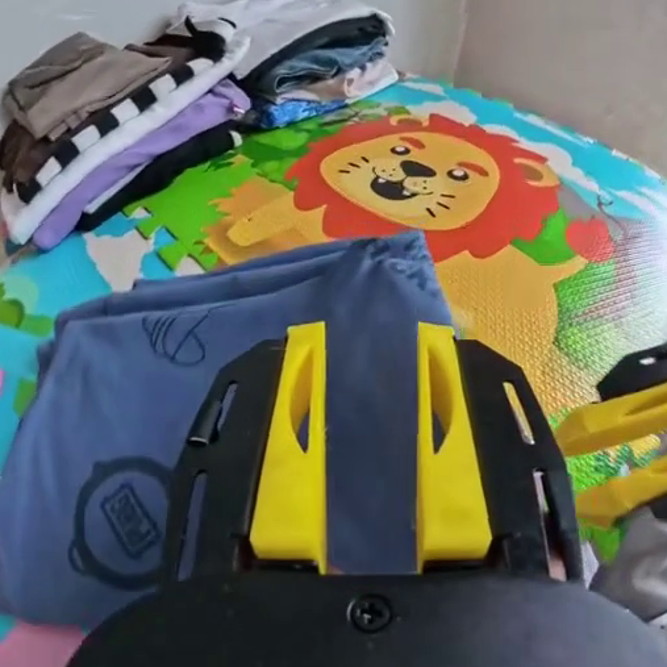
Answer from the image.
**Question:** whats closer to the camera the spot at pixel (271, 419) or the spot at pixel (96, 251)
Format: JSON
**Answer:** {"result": "spot at pixel (271, 419)"}

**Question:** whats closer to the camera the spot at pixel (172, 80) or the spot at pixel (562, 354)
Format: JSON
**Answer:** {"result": "spot at pixel (562, 354)"}

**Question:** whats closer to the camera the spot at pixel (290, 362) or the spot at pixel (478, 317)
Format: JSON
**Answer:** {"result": "spot at pixel (290, 362)"}

